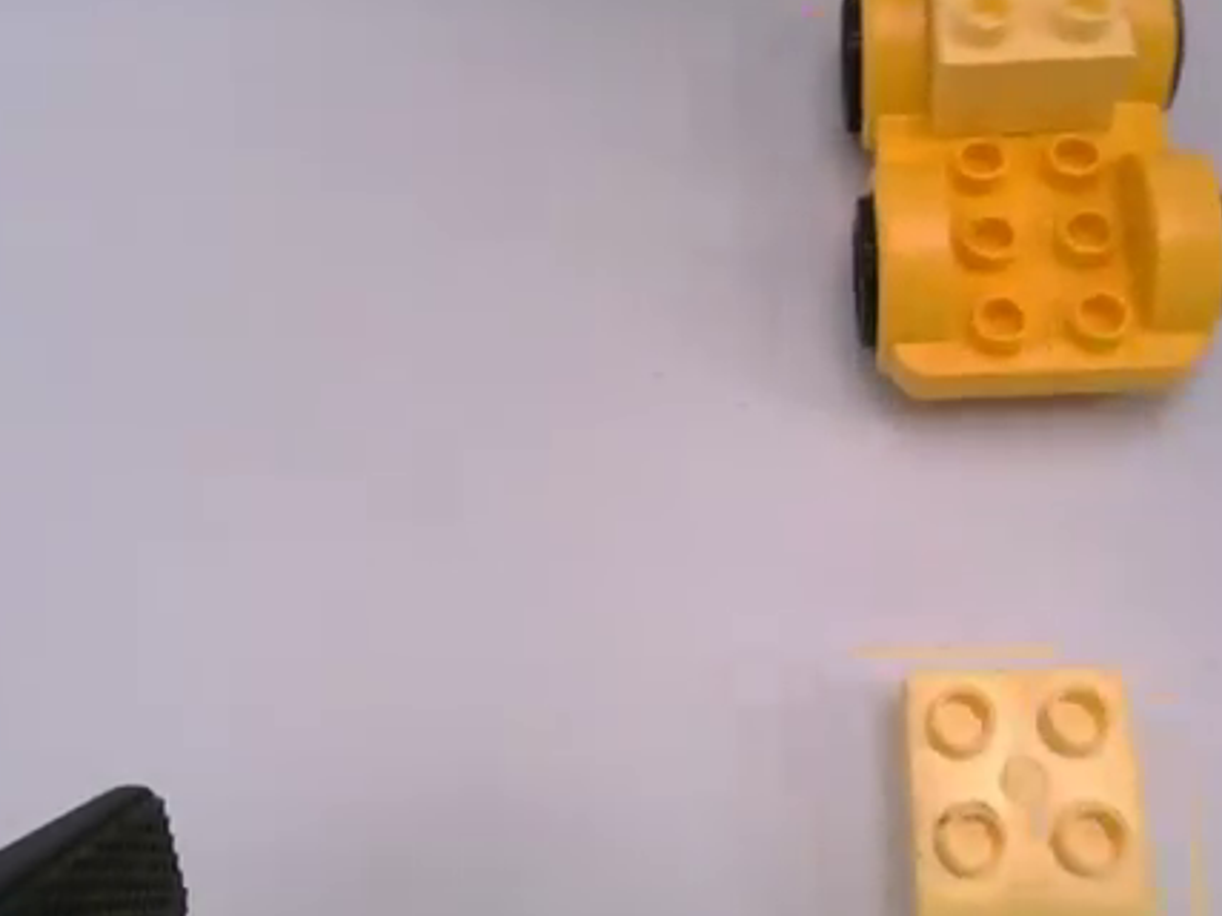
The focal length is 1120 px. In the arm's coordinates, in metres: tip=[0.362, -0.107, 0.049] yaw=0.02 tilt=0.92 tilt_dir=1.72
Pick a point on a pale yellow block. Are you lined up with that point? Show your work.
Pale yellow block: at (1034, 44)
Going straight down, the gripper lands at: (811, 906)
Error right in the image ≈ 0.048 m
Error up in the image ≈ 0.130 m
Image right, in the arm's axes = (cos(yaw), sin(yaw)) = (cos(0.02), sin(0.02)) = (1.000, 0.020)
Image up, in the arm's axes = (-sin(yaw), cos(yaw)) = (-0.020, 1.000)
Move = error right × image right + error up × image up = 0.048 × (1.000, 0.020) + 0.130 × (-0.020, 1.000) = (0.045, 0.131) m
Goal = tip + move = (0.362, -0.107) + (0.045, 0.131) = (0.407, 0.024) m
Length of the move = √(0.045² + 0.131²) = 0.139 m
Lined up (within 0.02 m)? 0.139 ≥ 0.02, so no
